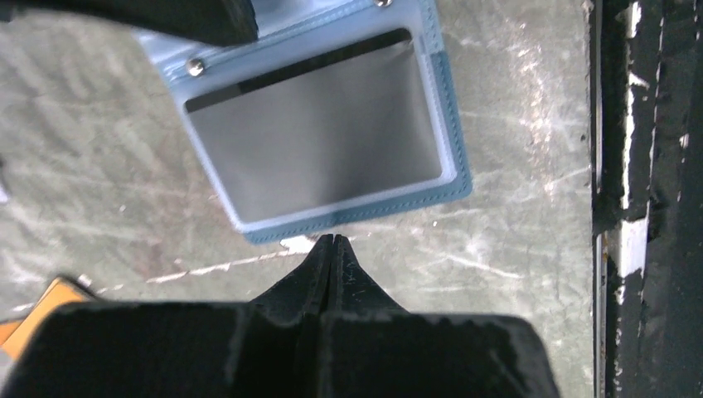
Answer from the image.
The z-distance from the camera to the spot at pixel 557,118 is 13 centimeters.
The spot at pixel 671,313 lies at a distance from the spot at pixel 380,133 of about 16 centimeters.
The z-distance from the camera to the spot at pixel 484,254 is 16 centimeters.
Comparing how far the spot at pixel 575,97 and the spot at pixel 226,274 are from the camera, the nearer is the spot at pixel 575,97.
